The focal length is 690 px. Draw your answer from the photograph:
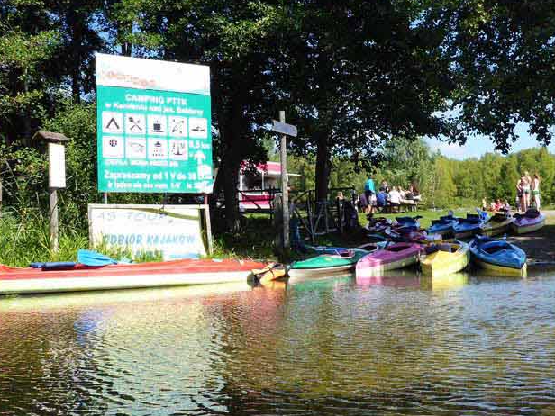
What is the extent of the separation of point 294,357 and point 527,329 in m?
3.38

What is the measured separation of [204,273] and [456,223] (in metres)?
14.9

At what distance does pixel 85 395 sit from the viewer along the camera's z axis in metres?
6.46

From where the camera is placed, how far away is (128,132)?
1695cm

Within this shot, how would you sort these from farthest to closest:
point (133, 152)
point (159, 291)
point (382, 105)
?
point (382, 105) > point (133, 152) > point (159, 291)

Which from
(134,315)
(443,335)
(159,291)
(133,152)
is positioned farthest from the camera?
(133,152)

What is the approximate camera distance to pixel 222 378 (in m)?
6.82

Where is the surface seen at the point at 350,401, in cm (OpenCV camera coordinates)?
(63, 165, 584)

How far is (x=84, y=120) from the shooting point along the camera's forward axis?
2014 centimetres

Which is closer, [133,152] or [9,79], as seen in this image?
[133,152]

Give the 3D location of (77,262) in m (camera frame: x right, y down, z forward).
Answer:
(-4.09, 1.12, 14.61)

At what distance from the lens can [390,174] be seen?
209 ft

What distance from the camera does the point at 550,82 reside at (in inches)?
681

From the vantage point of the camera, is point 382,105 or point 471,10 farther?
point 382,105

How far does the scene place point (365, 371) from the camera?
22.5 ft

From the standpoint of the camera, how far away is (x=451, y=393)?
233 inches

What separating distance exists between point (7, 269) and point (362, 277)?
7709 mm

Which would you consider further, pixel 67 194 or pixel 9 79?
pixel 9 79

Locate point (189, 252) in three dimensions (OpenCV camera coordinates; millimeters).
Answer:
(-2169, 1113, 17430)

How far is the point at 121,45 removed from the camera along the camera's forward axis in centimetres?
2365

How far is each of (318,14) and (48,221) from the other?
9325 mm

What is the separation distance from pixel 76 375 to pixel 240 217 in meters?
17.8

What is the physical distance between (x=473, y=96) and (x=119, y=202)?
32.4ft
